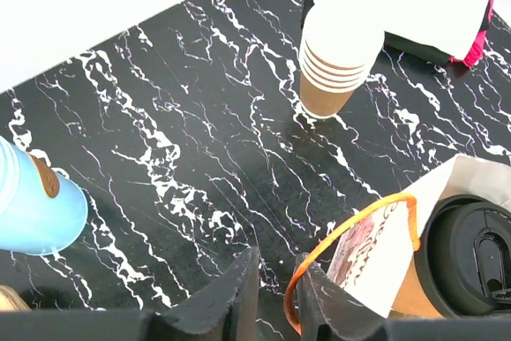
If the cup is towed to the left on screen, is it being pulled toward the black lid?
no
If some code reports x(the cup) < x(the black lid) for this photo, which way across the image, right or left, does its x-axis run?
right
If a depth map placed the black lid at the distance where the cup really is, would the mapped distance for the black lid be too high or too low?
too high
